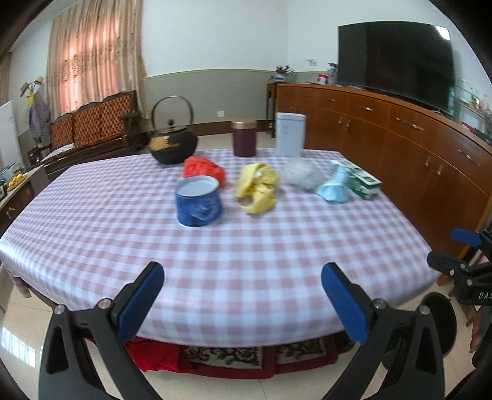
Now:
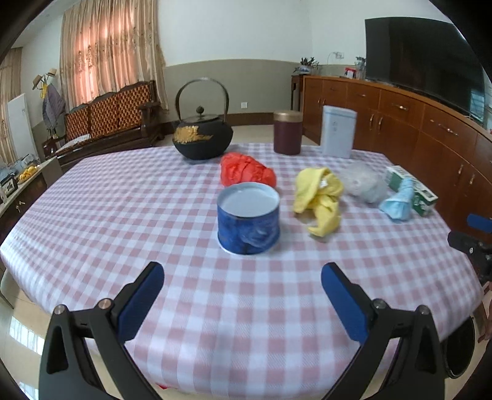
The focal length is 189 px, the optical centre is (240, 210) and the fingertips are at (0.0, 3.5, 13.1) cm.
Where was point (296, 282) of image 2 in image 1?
[229, 243]
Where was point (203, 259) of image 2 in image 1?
[164, 232]
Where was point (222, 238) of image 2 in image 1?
[178, 216]
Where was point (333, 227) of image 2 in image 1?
[266, 206]
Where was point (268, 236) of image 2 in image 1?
[210, 211]
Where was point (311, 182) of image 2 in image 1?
[248, 173]
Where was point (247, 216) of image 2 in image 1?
[191, 196]
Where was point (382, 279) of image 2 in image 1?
[306, 244]
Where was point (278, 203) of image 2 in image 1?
[216, 188]
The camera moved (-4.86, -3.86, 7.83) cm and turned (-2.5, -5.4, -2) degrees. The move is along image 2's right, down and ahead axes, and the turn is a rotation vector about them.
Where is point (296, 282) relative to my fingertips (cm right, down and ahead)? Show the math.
Match in image 1: (229, 243)
Lens distortion: too large to triangulate
Depth ≈ 17.5 cm
Right of the camera ≈ 5.6 cm
Down from the camera ≈ 7.2 cm
From the fingertips = (right, down, depth) - fingertips = (5.6, 7.2, 17.5) - (0.0, 3.5, 13.1) = (5.6, 3.7, 4.4) cm
Between the fingers? no
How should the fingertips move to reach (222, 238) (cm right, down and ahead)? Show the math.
Match in image 1: (178, 216)
Lens distortion: small
Without the rotation = (178, 216) rotated by (2.5, 5.4, 2) degrees = (197, 206)
Disparity in y = 206 - 238 = -32 px
Pixels from centre = 206 - 210 = -4 px
Depth = (focal length * move down - pixels from centre * move ahead) / disparity = (189 * (-3.86) - (-4) * 7.83) / (-32) = (-729.54 - (-31.32)) / (-32) = -698.22 / (-32) = 21.8 cm
Right of the camera = (x - centre x) * depth / focal length = (222 - 240) * 21.8 / 189 = -2.1 cm
Down from the camera = (y - centre y) * depth / focal length = (238 - 210) * 21.8 / 189 = 3.2 cm
From the fingertips = (right, down, depth) - fingertips = (-2.1, 3.2, 21.8) - (0.0, 3.5, 13.1) = (-2.1, -0.3, 8.7) cm
Between the fingers? no
